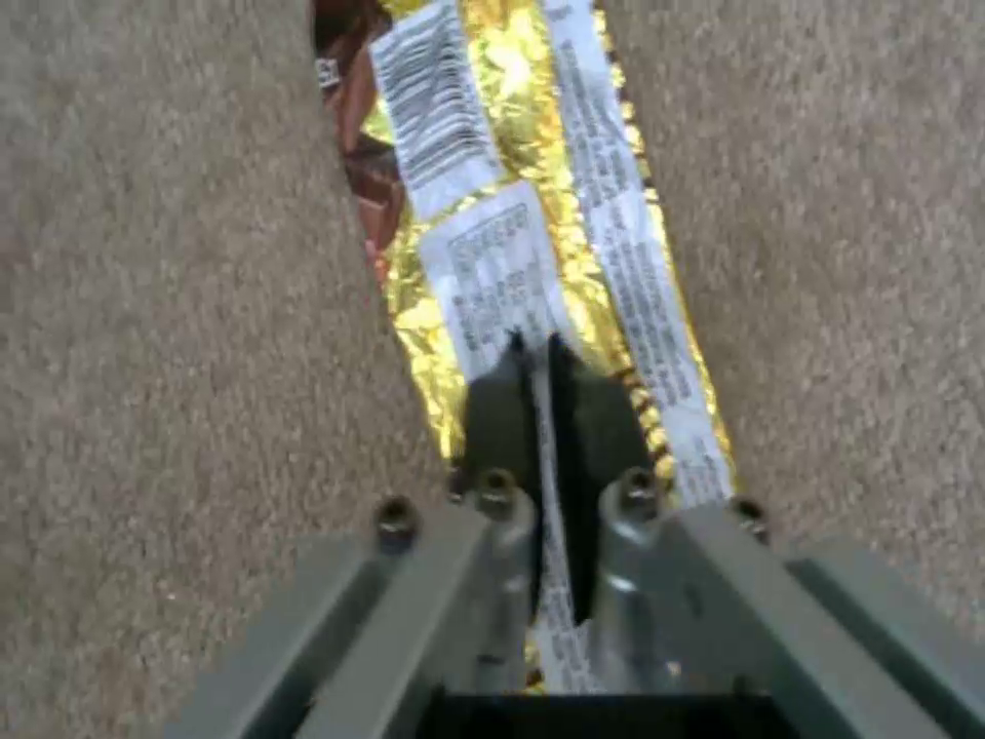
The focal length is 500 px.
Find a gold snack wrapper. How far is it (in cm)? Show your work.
Pixel: (490, 142)
Opposite edges: (382, 288), (661, 208)
Size in the image = sqrt((661 - 382)**2 + (288 - 208)**2) = 290 px
Actual size ~ 7.8 cm
Depth = focal length * actual size / size in the image = 500 * 7.8 / 290 = 13.4 cm
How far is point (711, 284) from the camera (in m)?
0.139
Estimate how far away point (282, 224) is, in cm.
13.9
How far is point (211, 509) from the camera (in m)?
0.137
